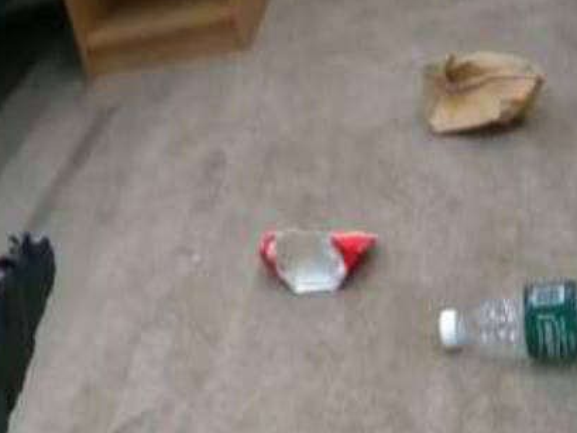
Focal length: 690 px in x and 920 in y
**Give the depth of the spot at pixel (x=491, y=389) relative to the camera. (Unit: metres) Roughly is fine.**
Somewhere near 0.74 metres.

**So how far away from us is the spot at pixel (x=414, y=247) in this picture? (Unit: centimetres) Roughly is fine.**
94 centimetres, roughly.

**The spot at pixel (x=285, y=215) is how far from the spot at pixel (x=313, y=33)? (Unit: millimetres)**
Estimated: 542 millimetres.

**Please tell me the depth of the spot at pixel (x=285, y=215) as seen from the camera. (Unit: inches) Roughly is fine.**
42 inches.

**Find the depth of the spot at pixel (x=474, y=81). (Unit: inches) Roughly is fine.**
I'd estimate 43 inches.

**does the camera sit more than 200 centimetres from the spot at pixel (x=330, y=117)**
No

